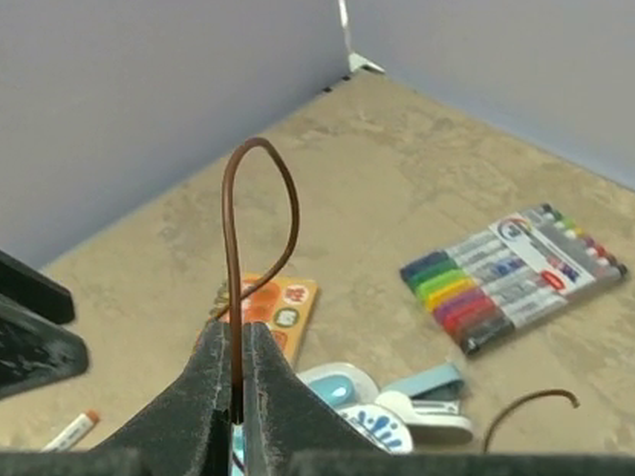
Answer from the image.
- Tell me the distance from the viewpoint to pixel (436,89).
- 74.8cm
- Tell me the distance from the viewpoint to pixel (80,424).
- 50.9cm
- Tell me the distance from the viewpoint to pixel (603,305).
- 51.5cm
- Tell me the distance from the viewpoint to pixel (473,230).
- 59.6cm
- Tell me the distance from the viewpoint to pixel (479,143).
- 67.7cm
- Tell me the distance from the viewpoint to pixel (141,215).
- 70.2cm
